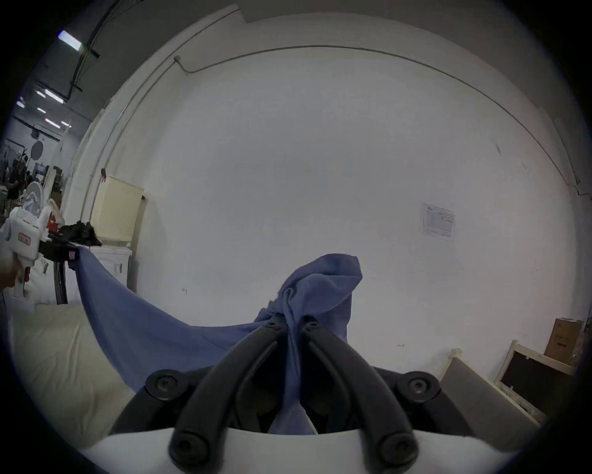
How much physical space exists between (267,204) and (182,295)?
2.535ft

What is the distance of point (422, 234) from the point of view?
0.702 meters

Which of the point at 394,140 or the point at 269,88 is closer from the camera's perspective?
the point at 394,140

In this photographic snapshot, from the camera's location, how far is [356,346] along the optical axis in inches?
27.26

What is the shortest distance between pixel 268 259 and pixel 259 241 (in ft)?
0.329

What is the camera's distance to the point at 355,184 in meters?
0.793

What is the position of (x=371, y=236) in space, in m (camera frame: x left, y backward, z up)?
(-0.342, -0.752, 0.004)

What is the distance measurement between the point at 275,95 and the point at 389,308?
57.90 inches

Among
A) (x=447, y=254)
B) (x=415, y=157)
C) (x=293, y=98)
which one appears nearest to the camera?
(x=447, y=254)

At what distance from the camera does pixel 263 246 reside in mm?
839

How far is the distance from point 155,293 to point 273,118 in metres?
1.447

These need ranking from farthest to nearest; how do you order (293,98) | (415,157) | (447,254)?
(293,98) > (415,157) > (447,254)

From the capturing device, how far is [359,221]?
0.770 metres

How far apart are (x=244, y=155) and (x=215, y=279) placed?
0.727 m

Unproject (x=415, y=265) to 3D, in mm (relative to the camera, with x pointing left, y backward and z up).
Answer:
(-557, -693, -131)

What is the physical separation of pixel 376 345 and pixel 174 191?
1.541 meters

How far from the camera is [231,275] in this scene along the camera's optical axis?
0.854 m

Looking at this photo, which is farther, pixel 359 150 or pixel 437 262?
pixel 359 150

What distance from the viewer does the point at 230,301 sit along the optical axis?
837mm

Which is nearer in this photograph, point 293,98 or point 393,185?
point 393,185

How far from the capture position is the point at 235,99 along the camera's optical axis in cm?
103.4

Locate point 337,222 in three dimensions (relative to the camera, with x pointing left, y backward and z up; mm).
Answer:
(-188, -789, 71)

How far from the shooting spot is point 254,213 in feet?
2.853
